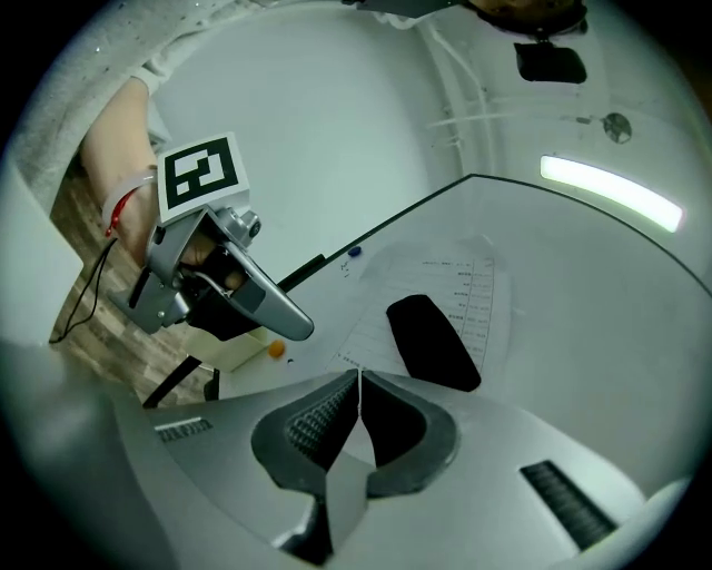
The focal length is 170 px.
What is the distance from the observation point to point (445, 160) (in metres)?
1.721

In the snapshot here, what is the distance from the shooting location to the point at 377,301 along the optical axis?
231 millimetres

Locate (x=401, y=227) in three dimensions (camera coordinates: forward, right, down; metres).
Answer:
(0.347, 0.090, -0.127)

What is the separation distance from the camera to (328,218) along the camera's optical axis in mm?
1522

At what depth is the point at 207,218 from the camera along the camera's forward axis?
0.083 m

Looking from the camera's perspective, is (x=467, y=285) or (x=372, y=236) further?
(x=372, y=236)

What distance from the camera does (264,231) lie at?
131.9 cm

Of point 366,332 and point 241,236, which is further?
point 366,332

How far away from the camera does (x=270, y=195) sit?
3.971 ft

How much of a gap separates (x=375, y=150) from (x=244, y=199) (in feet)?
5.889

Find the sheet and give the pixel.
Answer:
[456, 292]

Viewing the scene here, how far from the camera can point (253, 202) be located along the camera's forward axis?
1.170 m

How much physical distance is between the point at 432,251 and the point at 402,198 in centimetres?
180.1

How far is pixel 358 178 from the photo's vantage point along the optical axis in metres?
1.456

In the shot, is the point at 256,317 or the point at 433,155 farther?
the point at 433,155

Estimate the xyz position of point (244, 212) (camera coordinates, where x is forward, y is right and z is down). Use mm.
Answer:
(140, -114, -74)

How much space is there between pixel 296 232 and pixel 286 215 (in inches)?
6.88

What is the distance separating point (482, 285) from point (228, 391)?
1.346ft
